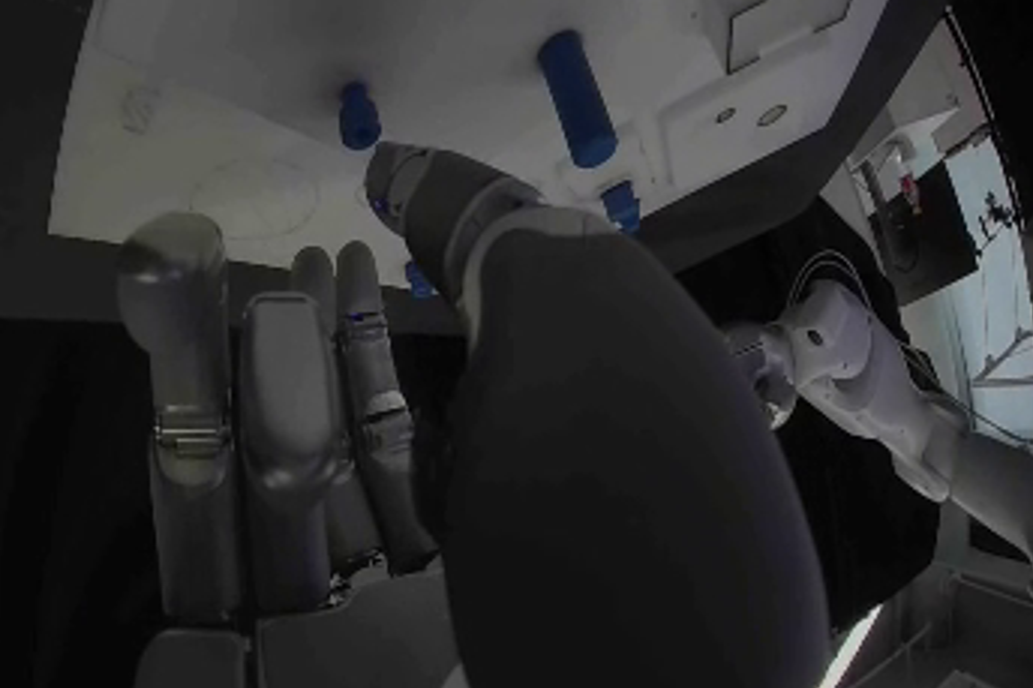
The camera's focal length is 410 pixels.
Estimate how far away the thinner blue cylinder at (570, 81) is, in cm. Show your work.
Physical size ~ 3.8 cm
Edge pixels: (555, 37), (600, 164)
Size in the image = sqrt((600 - 555)**2 + (164 - 37)**2) = 135 px
Distance = focal length * physical size / size in the image = 410 * 3.8 / 135 = 11.5 cm
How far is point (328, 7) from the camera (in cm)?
8.7
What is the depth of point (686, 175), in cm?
27.6
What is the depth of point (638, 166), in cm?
24.7
